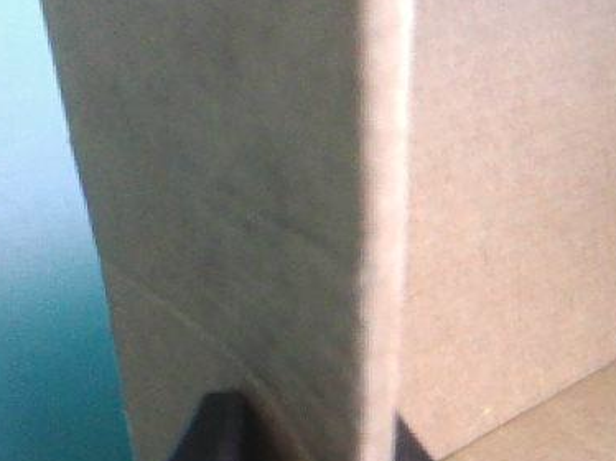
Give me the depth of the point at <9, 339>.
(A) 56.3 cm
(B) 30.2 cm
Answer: B
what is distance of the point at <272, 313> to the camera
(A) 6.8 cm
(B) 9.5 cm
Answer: B
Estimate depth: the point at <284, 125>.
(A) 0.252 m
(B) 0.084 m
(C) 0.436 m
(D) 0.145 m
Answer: B
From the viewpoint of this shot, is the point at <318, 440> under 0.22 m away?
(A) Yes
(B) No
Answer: A
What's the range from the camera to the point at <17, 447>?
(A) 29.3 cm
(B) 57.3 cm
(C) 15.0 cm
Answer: A
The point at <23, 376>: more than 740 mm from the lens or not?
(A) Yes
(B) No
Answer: B
